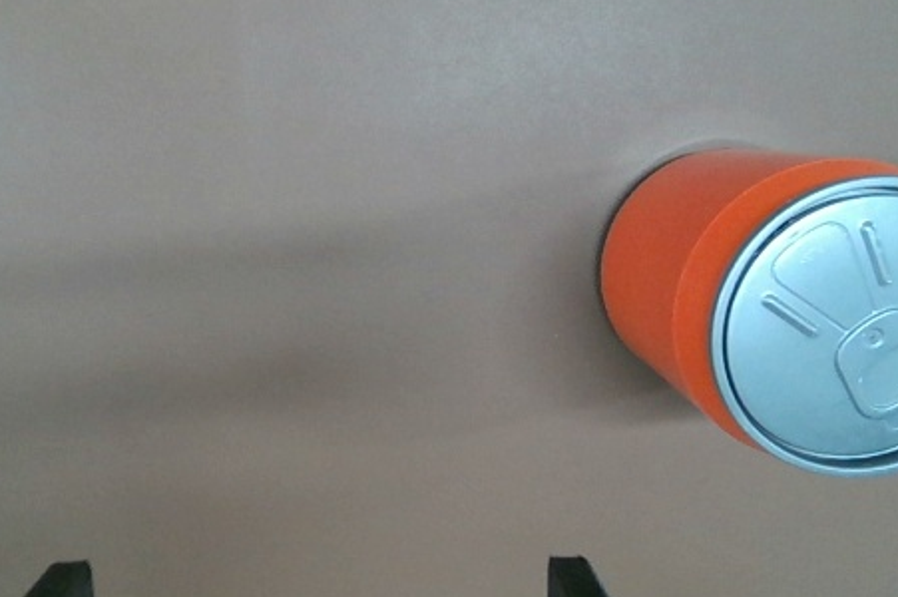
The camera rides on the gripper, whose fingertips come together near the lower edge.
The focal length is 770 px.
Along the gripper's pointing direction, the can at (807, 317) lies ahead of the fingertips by 24.0 cm.
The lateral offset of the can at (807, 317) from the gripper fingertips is 24.1 cm right.
